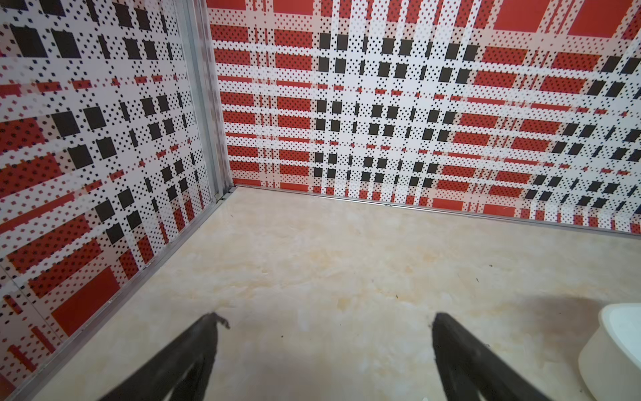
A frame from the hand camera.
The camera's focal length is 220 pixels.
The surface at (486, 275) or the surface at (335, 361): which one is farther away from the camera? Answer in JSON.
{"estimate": "surface at (486, 275)"}
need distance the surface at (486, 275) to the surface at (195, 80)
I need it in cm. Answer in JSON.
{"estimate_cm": 58.1}
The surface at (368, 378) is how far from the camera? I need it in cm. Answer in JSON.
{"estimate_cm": 21.0}
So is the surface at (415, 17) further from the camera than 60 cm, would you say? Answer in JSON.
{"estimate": false}
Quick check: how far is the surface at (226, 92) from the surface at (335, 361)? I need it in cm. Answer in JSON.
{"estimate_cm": 47.6}
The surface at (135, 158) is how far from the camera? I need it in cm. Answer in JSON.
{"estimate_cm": 33.2}
